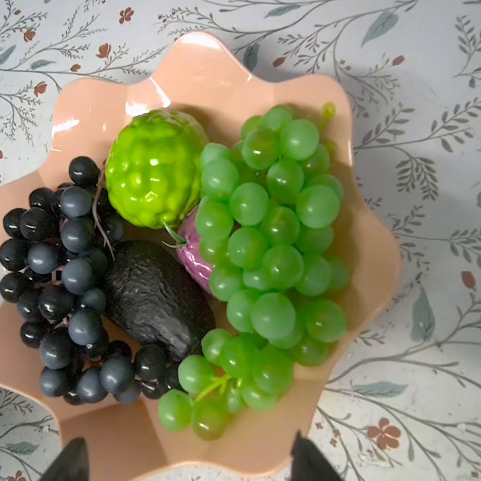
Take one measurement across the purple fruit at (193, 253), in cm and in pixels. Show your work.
True size ≈ 3.9 cm
Edge pixels: (184, 220), (203, 288)
Size in pixels = √((203 − 184)² + (288 − 220)²) = 71 px
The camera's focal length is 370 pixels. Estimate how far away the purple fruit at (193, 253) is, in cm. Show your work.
Depth = focal length × true size ÷ size in pixels = 370 × 3.9 ÷ 71 = 20.3 cm
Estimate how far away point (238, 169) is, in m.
0.182
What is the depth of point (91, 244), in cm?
21.6
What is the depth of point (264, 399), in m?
0.177
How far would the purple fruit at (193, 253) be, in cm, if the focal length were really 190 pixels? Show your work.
Depth = focal length × true size ÷ size in pixels = 190 × 3.9 ÷ 71 = 10.4 cm
